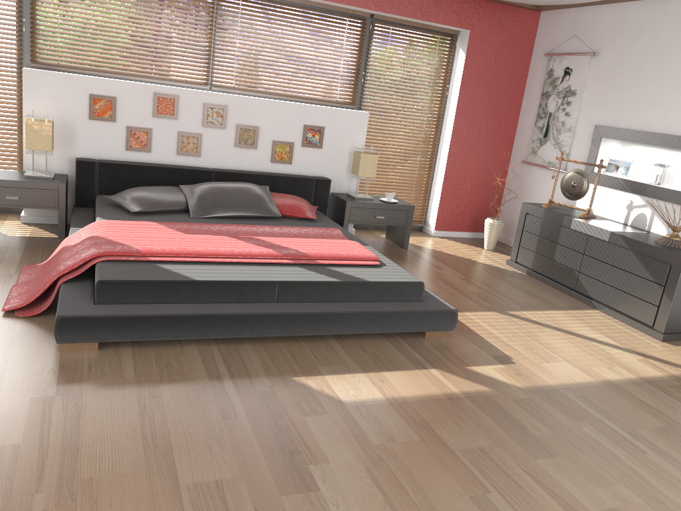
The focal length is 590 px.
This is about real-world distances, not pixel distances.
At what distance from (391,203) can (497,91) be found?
1.83m

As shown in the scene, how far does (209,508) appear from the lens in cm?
190

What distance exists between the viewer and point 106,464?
204 centimetres

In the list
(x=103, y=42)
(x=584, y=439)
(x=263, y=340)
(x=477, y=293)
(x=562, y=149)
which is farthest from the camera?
(x=562, y=149)

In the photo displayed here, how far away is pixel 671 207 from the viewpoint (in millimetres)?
4635

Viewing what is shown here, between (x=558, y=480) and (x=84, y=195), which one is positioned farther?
(x=84, y=195)

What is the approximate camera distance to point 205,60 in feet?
17.1

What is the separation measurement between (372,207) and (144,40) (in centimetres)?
241

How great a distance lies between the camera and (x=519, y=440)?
255 centimetres

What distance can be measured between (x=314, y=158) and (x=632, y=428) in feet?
11.8

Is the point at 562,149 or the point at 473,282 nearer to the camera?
the point at 473,282

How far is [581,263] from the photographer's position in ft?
15.5

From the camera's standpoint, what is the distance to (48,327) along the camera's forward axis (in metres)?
3.00

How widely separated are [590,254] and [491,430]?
2561 mm

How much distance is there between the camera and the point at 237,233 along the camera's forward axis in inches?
157

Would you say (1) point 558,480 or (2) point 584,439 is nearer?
(1) point 558,480

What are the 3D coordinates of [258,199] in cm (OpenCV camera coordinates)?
(-64, -44, 462)

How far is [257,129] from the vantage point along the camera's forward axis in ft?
17.1

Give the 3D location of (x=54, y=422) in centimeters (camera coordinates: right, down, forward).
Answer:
(-108, 63, 222)

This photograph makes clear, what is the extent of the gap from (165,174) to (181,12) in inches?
55.8

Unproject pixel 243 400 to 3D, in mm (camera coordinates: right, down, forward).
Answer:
(-423, 631, 2560)

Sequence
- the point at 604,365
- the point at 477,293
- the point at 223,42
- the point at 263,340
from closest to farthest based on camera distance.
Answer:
1. the point at 263,340
2. the point at 604,365
3. the point at 477,293
4. the point at 223,42

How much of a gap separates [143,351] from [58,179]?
2.27 meters
